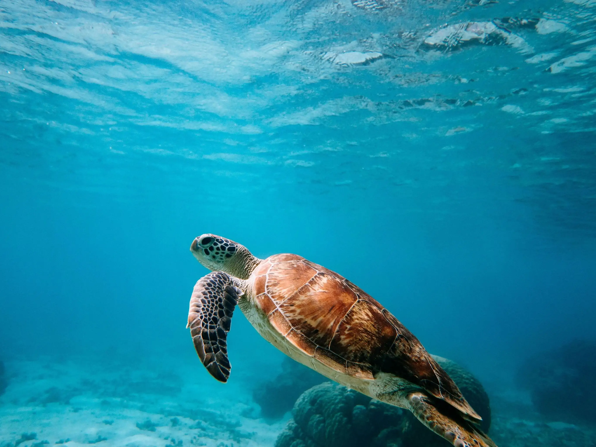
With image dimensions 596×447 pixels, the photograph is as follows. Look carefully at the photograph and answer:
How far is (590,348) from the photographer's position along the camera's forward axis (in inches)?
794

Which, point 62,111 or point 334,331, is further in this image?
point 62,111

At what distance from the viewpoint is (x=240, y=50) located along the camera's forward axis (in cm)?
1080

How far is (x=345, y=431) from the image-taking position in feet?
20.9

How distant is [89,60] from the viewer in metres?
11.5

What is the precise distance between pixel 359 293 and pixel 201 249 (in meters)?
2.24

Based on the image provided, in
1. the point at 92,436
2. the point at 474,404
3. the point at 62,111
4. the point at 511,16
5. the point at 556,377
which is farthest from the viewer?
the point at 556,377

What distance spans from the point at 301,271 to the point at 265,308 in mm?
602

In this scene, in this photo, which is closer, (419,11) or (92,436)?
(419,11)

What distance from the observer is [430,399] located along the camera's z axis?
2693 mm

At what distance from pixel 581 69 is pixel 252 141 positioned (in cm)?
1443

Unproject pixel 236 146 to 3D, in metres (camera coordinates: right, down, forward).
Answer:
(-4.00, -4.92, 19.02)

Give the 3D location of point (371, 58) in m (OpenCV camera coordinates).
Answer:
(2.55, -5.75, 10.60)

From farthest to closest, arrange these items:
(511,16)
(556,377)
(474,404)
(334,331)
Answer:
(556,377) > (511,16) > (474,404) > (334,331)

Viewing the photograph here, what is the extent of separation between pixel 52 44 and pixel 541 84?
17595mm

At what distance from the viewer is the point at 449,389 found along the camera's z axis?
111 inches

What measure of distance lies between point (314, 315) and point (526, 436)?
1391 centimetres

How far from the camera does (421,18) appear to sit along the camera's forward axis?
875cm

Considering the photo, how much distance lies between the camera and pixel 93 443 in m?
10.0

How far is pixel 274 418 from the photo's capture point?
14.1 metres

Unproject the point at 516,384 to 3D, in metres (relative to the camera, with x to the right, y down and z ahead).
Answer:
(15.89, 11.76, 22.58)

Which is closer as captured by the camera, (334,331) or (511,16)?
(334,331)

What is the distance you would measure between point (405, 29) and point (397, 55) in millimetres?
1140
